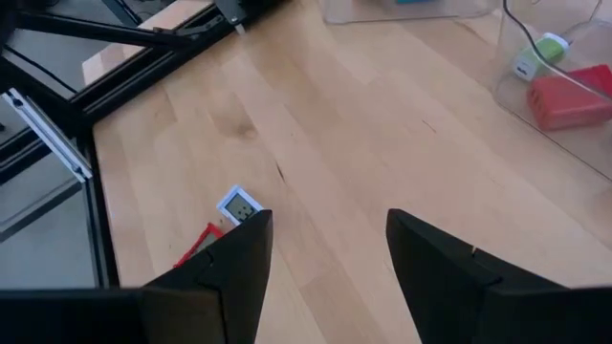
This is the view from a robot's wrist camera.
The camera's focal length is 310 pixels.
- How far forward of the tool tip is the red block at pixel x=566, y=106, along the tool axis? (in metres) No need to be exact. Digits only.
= 0.18
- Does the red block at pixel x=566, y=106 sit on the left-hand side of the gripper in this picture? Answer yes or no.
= No
